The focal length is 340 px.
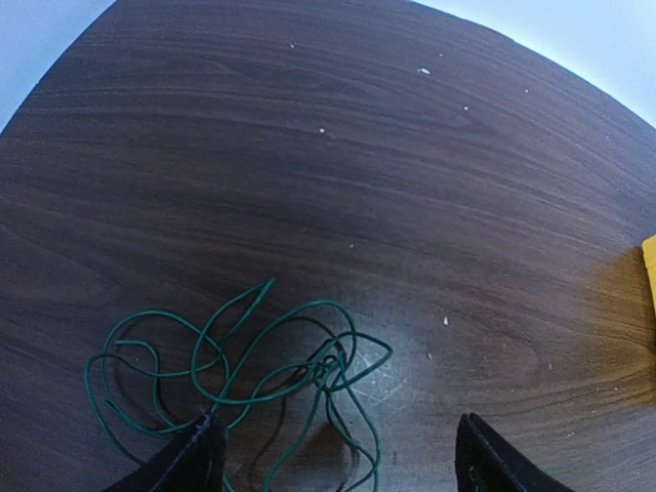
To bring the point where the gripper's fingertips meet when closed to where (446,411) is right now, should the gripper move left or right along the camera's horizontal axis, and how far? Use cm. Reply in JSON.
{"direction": "right", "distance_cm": 6.0}

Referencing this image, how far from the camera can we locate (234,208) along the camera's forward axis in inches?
7.76

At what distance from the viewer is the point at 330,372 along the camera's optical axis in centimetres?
17.1

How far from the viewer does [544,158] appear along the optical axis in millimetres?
281

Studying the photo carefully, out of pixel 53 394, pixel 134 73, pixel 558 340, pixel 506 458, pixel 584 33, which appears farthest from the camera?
pixel 584 33

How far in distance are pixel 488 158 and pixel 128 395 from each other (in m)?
0.299

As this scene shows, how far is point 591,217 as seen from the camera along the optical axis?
0.265 metres

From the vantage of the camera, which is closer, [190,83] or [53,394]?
[53,394]

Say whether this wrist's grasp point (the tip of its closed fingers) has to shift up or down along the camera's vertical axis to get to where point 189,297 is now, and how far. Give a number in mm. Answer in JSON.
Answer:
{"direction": "up", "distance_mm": 31}

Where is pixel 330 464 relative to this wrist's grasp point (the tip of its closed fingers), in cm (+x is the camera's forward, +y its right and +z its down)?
(5.8, -0.4, 5.2)

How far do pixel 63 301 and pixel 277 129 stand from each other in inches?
6.97

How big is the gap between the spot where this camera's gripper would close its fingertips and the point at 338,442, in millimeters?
76

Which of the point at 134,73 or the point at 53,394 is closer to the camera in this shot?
the point at 53,394

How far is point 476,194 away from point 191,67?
0.249 m

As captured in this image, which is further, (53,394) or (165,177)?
(165,177)

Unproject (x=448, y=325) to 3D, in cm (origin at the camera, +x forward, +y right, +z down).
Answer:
(19.4, 6.6, 4.1)

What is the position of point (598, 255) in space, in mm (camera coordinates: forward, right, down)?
(248, 234, 0)

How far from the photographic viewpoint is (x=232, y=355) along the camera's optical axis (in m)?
0.165

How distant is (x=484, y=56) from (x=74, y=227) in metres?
0.434

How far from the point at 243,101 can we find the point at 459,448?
247 mm

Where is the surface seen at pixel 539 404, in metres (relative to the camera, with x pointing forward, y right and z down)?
(0.184, 0.132, 0.097)

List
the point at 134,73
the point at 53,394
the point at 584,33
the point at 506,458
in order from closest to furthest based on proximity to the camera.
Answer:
the point at 506,458 < the point at 53,394 < the point at 134,73 < the point at 584,33

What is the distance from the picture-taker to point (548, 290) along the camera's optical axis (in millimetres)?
220

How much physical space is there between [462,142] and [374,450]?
23.3 centimetres

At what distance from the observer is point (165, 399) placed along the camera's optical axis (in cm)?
14.8

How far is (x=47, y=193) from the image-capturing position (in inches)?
6.85

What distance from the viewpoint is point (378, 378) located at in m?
0.175
